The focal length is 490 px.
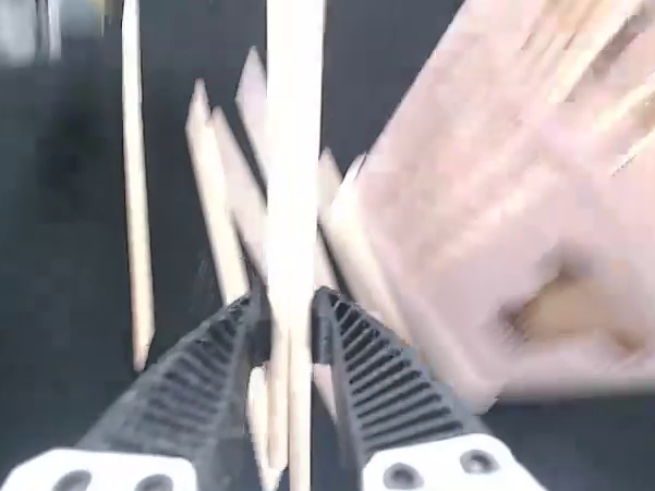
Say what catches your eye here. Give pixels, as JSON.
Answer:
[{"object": "basket", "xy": [528, 198]}]

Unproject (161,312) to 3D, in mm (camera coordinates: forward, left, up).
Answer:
(248, 83, -34)

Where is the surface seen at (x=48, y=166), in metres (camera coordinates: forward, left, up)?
(0.256, 0.144, 0.041)

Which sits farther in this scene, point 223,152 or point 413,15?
point 413,15

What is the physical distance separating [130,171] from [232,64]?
92 millimetres

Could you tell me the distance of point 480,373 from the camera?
25.5 cm

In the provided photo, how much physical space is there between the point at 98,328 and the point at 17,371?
37 millimetres

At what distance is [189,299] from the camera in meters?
0.25

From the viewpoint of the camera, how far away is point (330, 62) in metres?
0.32

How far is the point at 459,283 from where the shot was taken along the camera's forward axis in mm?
224

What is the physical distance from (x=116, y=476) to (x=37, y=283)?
0.655 feet

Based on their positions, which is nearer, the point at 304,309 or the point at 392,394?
the point at 392,394

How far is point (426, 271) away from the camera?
23.9cm

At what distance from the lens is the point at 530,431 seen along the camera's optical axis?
0.28m

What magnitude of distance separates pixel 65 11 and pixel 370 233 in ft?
0.71

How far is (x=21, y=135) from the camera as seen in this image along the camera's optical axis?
256 millimetres

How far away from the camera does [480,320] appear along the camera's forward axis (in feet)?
0.74

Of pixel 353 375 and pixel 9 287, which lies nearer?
pixel 353 375
